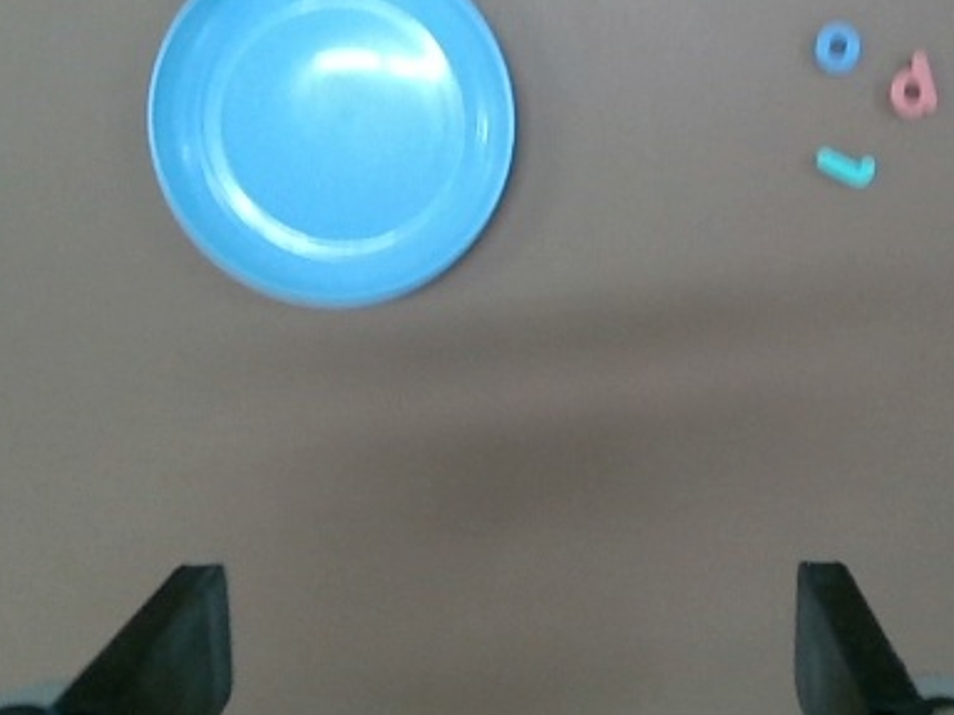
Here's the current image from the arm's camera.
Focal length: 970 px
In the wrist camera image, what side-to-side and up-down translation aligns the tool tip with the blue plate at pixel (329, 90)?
12.9 cm to the left / 10.1 cm up
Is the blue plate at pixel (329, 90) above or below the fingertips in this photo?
above
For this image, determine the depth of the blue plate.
about 53.7 cm
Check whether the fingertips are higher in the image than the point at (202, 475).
no
